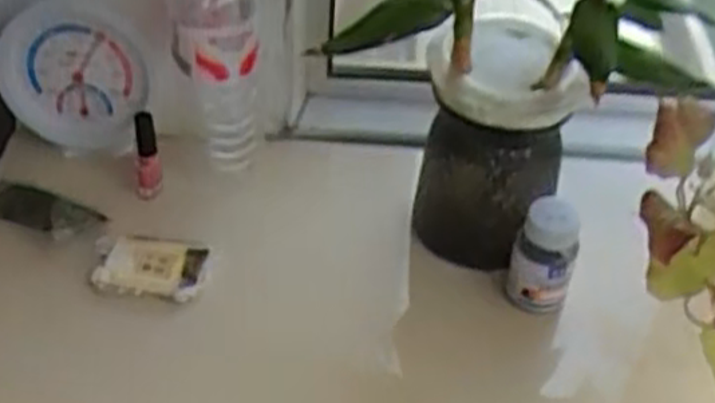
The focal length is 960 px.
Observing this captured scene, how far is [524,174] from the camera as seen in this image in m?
0.674

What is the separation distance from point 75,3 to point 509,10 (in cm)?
37.7

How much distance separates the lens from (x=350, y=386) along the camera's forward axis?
0.882 m

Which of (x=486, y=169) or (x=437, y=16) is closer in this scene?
(x=437, y=16)

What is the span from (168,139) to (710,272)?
449 millimetres

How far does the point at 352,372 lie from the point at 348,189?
0.174 meters

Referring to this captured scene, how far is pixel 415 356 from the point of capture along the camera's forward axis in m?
0.861

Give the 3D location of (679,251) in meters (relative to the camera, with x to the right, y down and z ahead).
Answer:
(0.185, 0.028, 0.554)

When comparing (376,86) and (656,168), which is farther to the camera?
(376,86)

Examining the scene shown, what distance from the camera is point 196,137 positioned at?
30.96 inches

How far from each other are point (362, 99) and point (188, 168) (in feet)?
0.553

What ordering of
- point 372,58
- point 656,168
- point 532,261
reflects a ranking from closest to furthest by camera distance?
point 656,168 < point 532,261 < point 372,58

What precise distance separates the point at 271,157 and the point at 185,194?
78mm

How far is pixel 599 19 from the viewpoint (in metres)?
0.590

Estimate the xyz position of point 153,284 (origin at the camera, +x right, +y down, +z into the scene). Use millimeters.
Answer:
(-146, 59, 683)

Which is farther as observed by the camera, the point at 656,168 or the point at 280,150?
the point at 280,150

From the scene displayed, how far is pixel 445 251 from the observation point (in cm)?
73.5

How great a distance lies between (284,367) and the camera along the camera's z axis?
0.860 meters

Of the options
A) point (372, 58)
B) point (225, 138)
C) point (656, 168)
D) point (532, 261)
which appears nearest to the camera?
point (656, 168)

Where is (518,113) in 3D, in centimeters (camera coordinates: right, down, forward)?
(10.7, -5.9, 63.9)

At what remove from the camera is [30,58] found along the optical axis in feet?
2.491

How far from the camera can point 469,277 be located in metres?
0.758

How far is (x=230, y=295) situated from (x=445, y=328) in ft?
0.620
